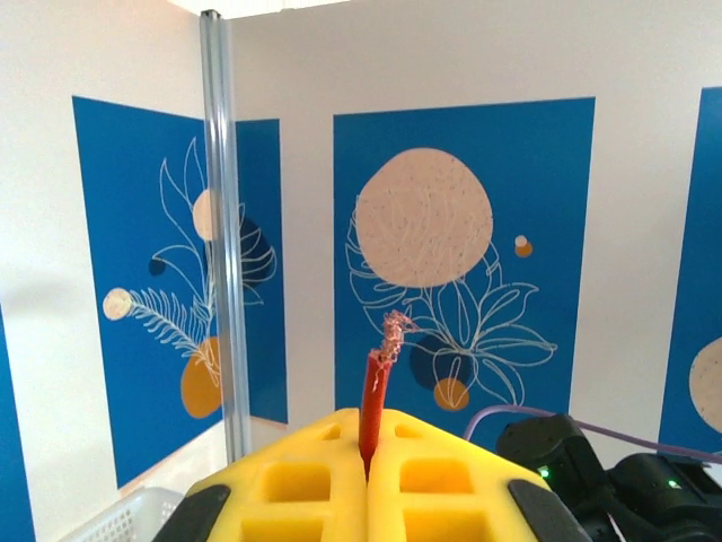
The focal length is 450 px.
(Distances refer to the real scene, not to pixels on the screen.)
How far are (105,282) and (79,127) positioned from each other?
0.752ft

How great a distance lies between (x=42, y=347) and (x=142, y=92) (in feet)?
1.373

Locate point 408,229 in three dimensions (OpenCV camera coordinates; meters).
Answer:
(0.081, -0.069, 0.763)

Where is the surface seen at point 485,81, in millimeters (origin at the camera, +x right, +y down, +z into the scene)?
(191, -290, 680)

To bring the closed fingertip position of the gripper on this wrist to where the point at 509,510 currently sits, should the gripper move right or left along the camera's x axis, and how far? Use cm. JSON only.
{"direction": "right", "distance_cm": 1.8}

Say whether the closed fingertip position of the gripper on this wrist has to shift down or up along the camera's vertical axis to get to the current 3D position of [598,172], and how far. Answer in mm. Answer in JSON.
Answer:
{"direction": "up", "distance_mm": 176}

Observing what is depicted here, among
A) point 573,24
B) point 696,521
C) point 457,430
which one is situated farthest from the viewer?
point 457,430

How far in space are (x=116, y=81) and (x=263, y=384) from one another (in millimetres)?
617

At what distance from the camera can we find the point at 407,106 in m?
0.732

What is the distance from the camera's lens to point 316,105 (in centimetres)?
79.4

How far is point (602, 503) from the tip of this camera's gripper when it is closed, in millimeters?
335

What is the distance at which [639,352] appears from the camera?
64.7cm

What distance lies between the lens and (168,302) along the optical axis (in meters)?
0.794

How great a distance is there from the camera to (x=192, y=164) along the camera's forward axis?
2.697ft

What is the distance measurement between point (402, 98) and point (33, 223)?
1.865 ft

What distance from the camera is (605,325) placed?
0.660 meters

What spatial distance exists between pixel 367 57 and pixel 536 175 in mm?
343

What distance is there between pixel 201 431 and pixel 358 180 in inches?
23.26

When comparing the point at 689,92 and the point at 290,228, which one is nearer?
the point at 689,92

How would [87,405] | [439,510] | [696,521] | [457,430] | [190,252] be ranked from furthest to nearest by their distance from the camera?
1. [190,252]
2. [457,430]
3. [87,405]
4. [696,521]
5. [439,510]

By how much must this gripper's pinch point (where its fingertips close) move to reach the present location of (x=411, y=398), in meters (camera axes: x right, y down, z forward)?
(0.088, 0.197, 0.714)

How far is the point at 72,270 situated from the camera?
0.630 m

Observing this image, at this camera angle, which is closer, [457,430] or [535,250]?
[535,250]

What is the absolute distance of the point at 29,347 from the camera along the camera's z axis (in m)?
0.584

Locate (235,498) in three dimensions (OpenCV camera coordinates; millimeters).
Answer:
(-17, 31, 61)

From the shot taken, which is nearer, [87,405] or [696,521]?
[696,521]

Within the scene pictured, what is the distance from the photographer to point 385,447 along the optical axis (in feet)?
0.244
